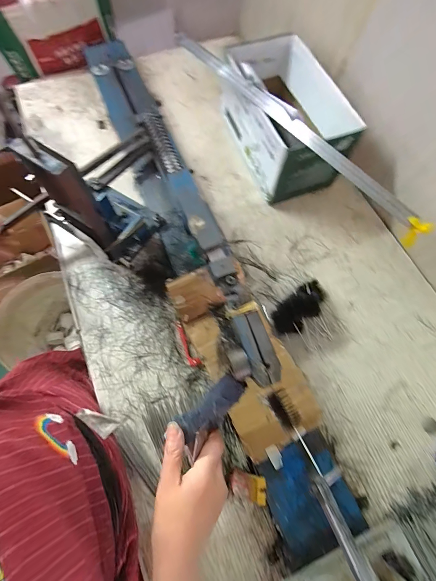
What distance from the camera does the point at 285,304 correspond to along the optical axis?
459 mm

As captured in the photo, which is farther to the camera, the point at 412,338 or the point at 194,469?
the point at 412,338

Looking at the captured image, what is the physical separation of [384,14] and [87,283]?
0.65m

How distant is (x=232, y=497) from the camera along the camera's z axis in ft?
1.33

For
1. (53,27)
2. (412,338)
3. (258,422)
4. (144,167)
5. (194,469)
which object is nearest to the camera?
(194,469)

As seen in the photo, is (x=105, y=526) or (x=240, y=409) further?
(x=240, y=409)

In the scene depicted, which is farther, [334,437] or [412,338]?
[412,338]

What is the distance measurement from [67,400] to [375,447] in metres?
0.45

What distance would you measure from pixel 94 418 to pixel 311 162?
0.52m

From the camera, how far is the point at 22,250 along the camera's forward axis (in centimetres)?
114.9

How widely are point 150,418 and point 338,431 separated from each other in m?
0.28

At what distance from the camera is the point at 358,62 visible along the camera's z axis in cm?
51.0

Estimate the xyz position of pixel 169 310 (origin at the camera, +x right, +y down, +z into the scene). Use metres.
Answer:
(-0.086, 0.034, 0.494)

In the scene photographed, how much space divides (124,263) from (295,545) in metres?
0.43

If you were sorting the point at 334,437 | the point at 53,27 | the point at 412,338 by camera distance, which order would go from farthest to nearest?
the point at 53,27 > the point at 412,338 > the point at 334,437

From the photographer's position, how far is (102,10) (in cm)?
66.9

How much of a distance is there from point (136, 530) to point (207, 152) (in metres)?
0.67

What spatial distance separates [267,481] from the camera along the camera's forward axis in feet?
1.23

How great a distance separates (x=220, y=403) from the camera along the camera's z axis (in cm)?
32.8

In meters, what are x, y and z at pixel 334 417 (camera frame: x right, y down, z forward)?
(0.177, 0.192, 0.448)

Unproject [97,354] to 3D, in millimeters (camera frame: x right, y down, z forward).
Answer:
(-196, 103, 462)

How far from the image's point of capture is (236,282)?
353mm

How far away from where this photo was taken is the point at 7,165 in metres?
1.11
